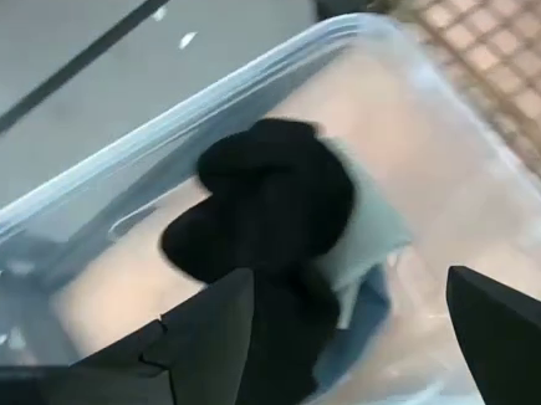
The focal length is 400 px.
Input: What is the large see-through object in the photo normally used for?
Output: It is normally used for storing or carrying things.
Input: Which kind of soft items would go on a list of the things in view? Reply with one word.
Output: Cloths
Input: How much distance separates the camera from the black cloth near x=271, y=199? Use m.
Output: From the lens, the black cloth near x=271, y=199 is about 0.196 m away.
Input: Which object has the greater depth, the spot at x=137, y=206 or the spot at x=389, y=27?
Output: Of the spot at x=137, y=206 and the spot at x=389, y=27, the more remote from the camera is the spot at x=137, y=206.
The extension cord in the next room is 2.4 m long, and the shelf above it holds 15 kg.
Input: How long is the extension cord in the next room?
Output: The extension cord is 2.4 m long.
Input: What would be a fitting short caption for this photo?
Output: Fabrics in a clear plastic bin
